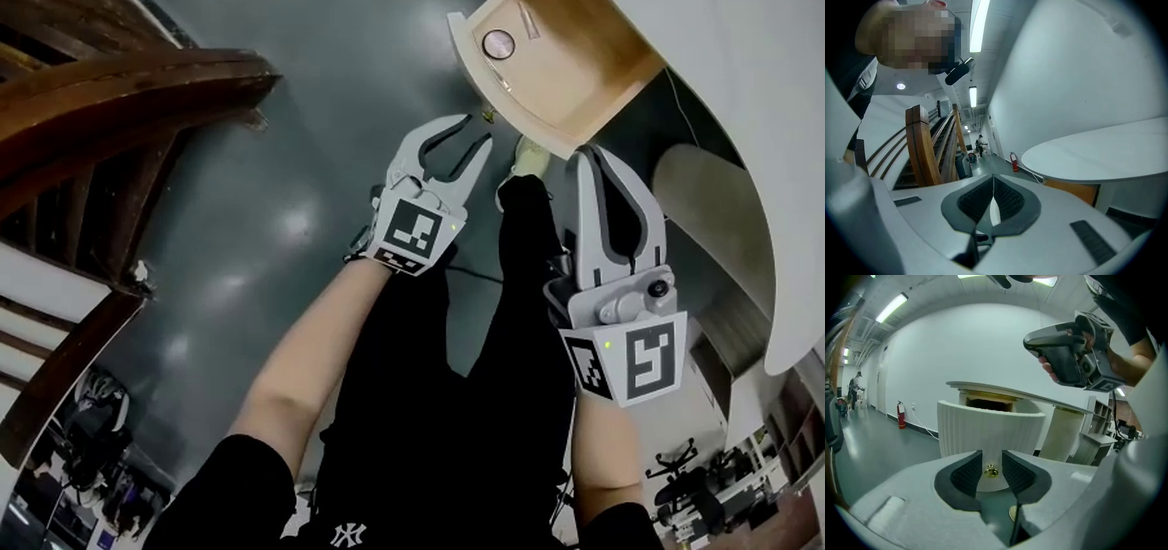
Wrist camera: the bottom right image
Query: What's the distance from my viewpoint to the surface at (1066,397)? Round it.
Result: Roughly 89 centimetres.
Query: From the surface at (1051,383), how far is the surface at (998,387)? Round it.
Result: Estimated: 92 centimetres.
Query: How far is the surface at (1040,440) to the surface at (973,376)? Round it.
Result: Straight line: 120 centimetres.
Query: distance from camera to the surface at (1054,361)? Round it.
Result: Looks like 13 centimetres.
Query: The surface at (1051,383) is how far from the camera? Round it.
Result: 86 centimetres from the camera.
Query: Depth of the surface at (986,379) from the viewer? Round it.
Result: I'd say 89 centimetres.
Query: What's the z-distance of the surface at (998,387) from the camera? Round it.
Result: Roughly 29 centimetres.
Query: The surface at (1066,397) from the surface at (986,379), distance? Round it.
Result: About 108 centimetres.
